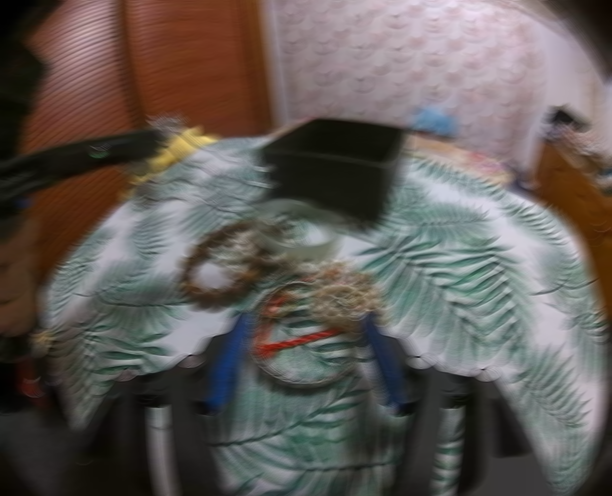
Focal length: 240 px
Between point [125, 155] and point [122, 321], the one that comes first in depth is point [125, 155].
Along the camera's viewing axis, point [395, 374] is 7 cm out.
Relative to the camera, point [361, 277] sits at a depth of 15 cm.
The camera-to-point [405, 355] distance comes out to 8 cm.
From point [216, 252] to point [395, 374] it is 17 cm.
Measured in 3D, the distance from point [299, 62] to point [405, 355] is 242 cm.
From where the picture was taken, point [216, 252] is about 19 cm away.
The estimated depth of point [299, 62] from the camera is 163 cm.
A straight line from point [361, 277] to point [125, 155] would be 16 cm long.
